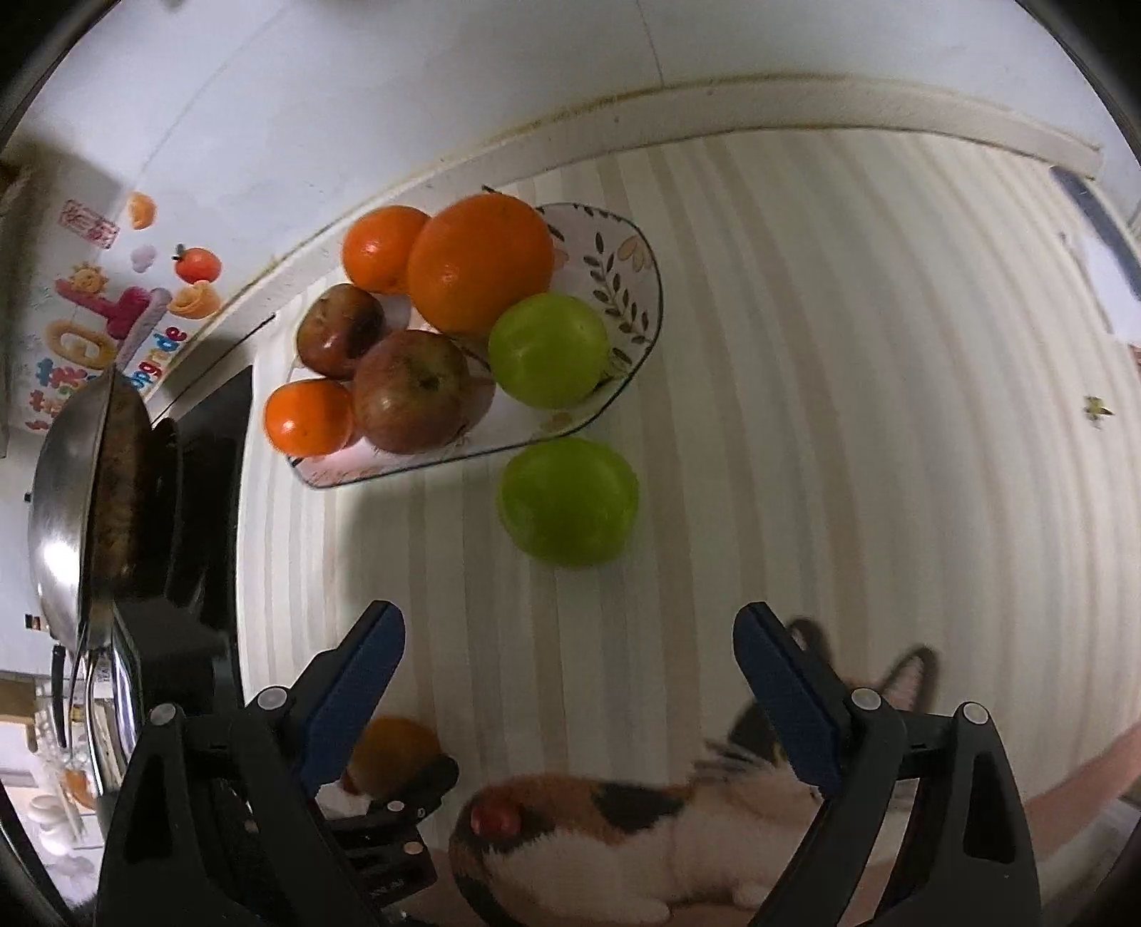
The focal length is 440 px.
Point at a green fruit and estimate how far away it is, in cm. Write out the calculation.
Pixel: (568, 493)
Edges: (499, 482), (633, 519)
Span in the image = √((633 − 499)² + (519 − 482)²) = 139 px
True span ≈ 5.8 cm
Distance from the camera = focal length × true span ÷ span in the image = 440 × 5.8 ÷ 139 = 18.4 cm
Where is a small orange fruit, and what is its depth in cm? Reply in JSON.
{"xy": [378, 242], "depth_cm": 20.9}
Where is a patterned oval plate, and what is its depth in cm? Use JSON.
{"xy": [604, 262], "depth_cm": 22.9}
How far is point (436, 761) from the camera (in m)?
0.176
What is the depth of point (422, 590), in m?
0.241
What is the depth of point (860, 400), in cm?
18.1
